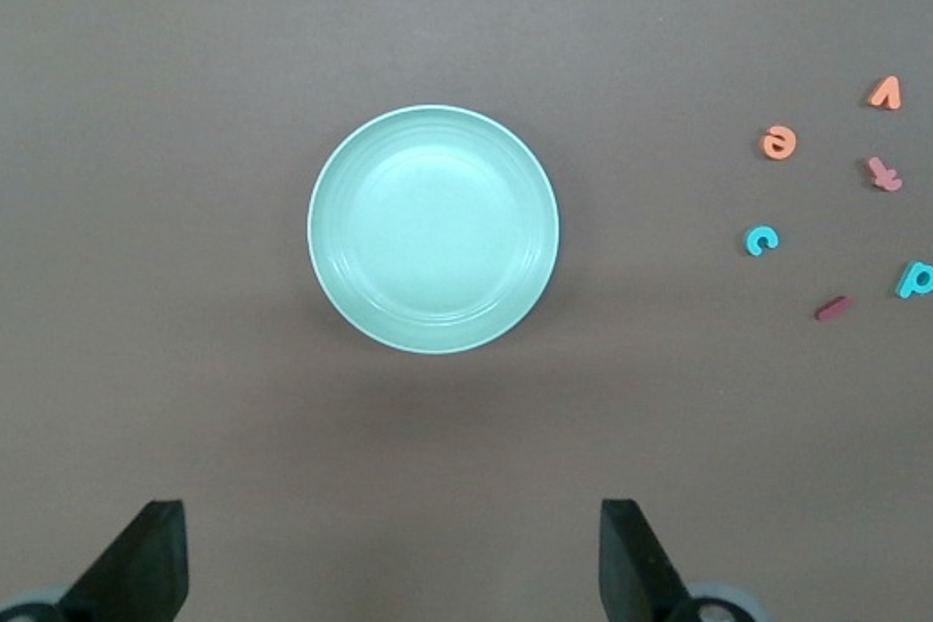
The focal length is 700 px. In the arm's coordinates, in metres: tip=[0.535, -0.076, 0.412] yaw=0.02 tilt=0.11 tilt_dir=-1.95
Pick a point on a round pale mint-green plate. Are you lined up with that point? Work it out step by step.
Round pale mint-green plate: at (431, 207)
Where the gripper would land: (449, 230)
Gap right in the picture: about -0.015 m
Gap up in the picture: about 0.019 m
Picture right, in the arm's axes = (cos(yaw), sin(yaw)) = (cos(0.02), sin(0.02)) = (1.000, 0.020)
Picture up, in the arm's axes = (-sin(yaw), cos(yaw)) = (-0.020, 1.000)
Move = gap right * picture right + gap up * picture up = -0.015 * (1.000, 0.020) + 0.019 * (-0.020, 1.000) = (-0.015, 0.019) m
Target = tip + move = (0.535, -0.076) + (-0.015, 0.019) = (0.520, -0.057) m
Distance to move = sqrt((-0.015)^2 + 0.019^2) = 0.024 m
Lined up (within 0.02 m)? 0.024 >= 0.02, so no
